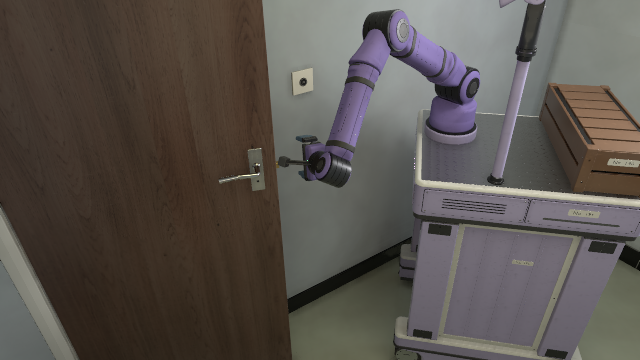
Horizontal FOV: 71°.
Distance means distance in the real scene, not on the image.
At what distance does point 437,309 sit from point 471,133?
674mm

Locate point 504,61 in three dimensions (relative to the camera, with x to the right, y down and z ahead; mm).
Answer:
(925, -594, 2247)

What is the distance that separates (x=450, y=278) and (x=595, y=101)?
2.609 ft

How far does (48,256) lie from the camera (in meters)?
1.382

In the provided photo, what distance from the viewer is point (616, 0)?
2.132 m

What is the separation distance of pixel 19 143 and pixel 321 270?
1393 millimetres

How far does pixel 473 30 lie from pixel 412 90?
399mm

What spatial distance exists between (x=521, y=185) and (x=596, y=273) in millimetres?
414

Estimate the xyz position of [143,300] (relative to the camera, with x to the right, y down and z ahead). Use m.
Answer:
(-0.617, 0.421, 1.566)

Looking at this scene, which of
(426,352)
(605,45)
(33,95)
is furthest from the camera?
(605,45)

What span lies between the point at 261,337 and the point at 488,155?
1126mm

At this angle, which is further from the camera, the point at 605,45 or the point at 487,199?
the point at 605,45

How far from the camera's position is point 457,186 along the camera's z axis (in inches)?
55.08

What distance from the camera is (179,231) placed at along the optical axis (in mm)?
1447

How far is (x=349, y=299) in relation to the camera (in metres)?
2.249

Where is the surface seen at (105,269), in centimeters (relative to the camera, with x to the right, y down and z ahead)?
(-69.8, 29.1, 145.8)

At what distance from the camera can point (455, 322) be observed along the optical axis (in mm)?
1758

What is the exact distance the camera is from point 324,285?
7.338 feet

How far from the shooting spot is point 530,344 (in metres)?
1.743

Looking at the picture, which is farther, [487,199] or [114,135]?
[487,199]

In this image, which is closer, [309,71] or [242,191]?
[242,191]

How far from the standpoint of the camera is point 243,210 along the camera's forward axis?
1.463 meters

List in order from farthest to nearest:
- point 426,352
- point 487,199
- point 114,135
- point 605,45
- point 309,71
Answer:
point 605,45 → point 426,352 → point 309,71 → point 487,199 → point 114,135
